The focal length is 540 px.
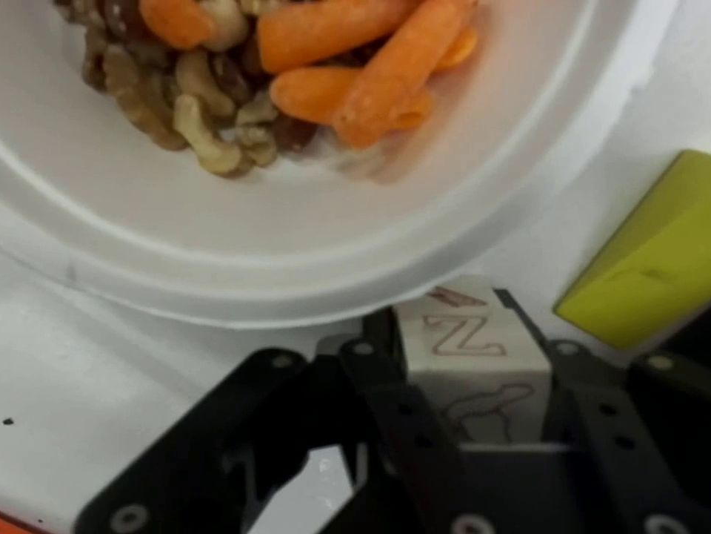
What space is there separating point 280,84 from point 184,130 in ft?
0.095

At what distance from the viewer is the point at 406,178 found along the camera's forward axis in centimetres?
12.7

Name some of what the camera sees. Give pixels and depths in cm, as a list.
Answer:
- white cube (472, 337): 13.2 cm

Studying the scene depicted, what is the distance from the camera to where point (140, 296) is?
0.110 meters

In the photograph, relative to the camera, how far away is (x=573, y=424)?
101mm

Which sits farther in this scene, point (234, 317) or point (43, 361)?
point (43, 361)

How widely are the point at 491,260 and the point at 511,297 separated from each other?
0.013 metres

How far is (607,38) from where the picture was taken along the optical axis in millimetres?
99

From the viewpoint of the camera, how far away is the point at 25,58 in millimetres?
120

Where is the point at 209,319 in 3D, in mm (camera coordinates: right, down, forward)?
(-31, 11, 112)

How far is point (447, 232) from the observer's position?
11.0cm

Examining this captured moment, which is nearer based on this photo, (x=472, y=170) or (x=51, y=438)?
(x=472, y=170)

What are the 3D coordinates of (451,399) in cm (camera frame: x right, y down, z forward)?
(2.1, 2.9, 12.1)

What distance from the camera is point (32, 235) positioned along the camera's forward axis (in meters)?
0.105

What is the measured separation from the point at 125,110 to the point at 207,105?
20mm

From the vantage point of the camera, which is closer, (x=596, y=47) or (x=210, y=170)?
(x=596, y=47)

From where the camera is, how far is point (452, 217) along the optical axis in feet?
0.365
